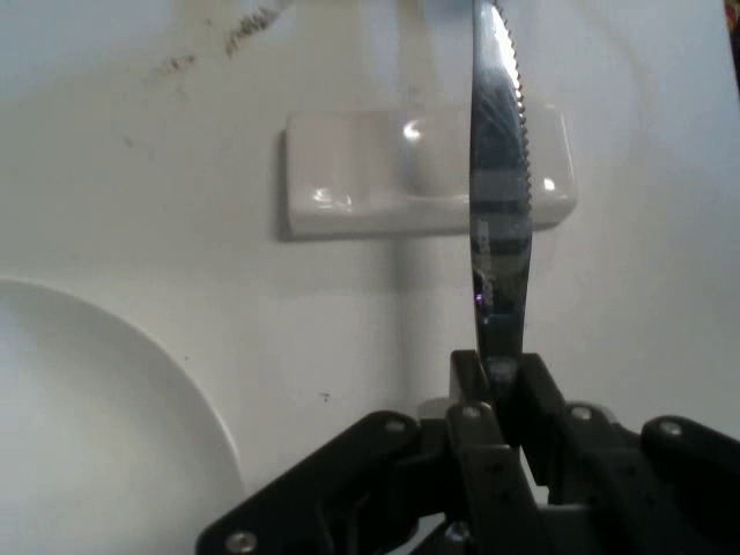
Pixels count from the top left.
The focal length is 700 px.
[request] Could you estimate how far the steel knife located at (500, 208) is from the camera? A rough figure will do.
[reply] 17 cm
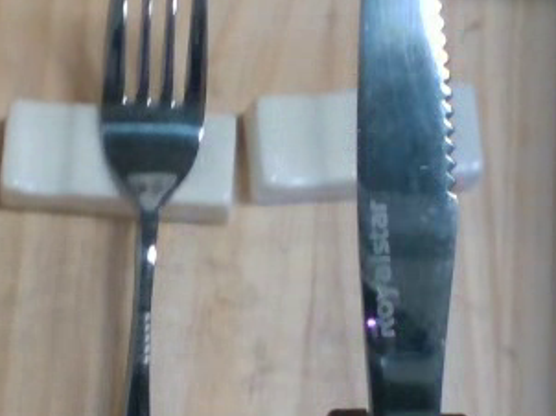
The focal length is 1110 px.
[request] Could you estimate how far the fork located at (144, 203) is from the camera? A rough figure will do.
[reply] 34 cm
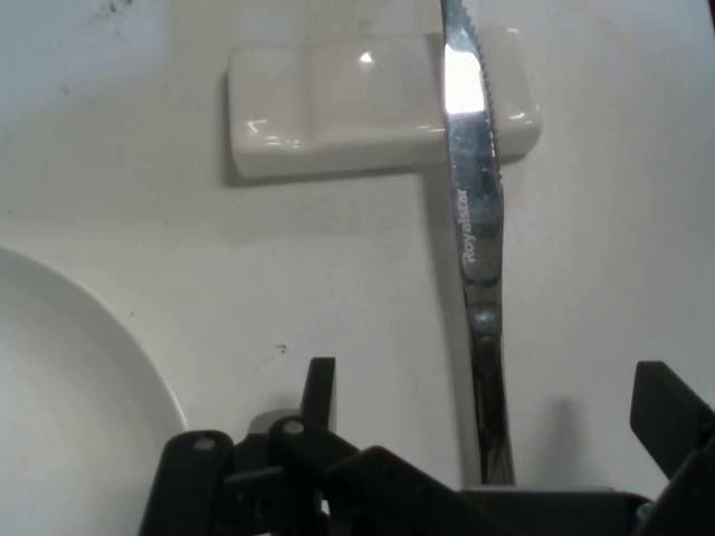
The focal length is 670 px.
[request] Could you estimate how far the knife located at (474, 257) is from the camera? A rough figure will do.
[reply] 23 cm
